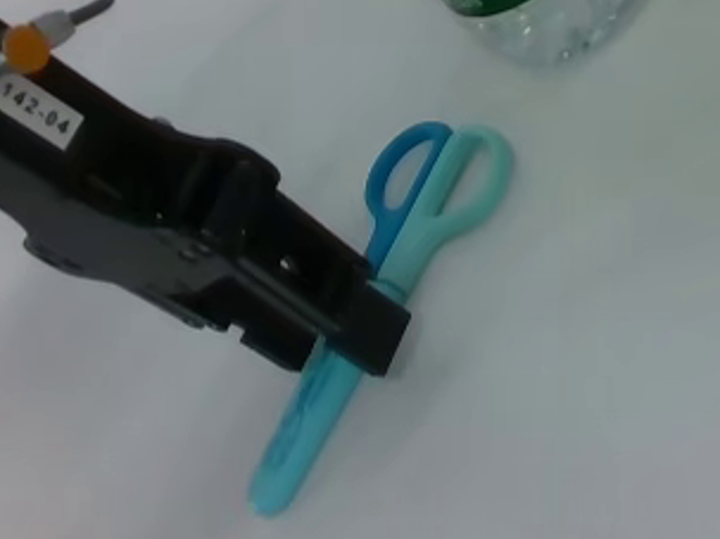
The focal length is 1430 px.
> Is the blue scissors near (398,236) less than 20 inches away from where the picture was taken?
yep
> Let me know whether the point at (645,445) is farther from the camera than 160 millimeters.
yep
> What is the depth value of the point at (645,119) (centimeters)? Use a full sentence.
The point at (645,119) has a depth from the camera of 38.1 centimeters.
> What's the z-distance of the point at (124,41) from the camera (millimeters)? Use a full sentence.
The camera is separated from the point at (124,41) by 617 millimeters.
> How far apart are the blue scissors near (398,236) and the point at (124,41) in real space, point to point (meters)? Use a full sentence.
Going straight from the blue scissors near (398,236) to the point at (124,41) covers 0.249 meters.
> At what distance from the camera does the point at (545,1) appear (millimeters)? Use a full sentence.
The point at (545,1) has a depth from the camera of 395 millimeters.
